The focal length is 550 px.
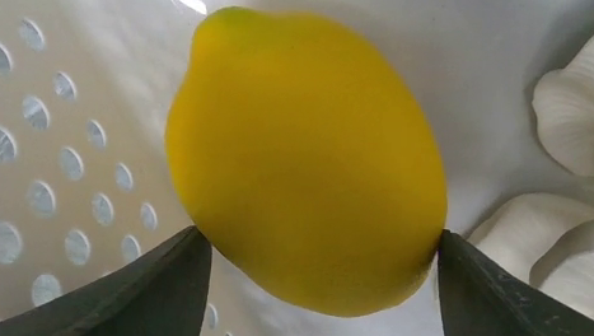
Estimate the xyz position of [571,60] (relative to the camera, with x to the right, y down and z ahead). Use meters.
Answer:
(0.078, -0.030, 0.149)

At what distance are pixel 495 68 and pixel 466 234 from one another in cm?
6.3

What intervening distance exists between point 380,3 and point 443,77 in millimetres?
30

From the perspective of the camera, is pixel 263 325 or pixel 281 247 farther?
pixel 263 325

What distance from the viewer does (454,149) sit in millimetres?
178

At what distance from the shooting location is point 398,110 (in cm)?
13.1

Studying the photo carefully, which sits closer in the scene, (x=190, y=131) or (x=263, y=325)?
(x=190, y=131)

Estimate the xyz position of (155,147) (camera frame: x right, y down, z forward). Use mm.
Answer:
(-44, -6, 177)

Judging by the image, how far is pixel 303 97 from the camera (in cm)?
12.6

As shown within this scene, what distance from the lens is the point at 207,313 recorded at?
0.581 feet

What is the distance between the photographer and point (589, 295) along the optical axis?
0.421 feet

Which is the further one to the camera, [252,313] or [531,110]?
[252,313]

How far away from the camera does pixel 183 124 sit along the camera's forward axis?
0.453ft

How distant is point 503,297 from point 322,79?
0.063 meters

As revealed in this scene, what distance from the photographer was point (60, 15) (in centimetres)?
14.9

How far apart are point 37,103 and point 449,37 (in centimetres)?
11.1

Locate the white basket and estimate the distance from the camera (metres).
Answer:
[1,122], 0.120 metres

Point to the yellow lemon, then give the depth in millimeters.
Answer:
(307,161), 128 millimeters

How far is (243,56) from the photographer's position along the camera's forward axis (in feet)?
0.423
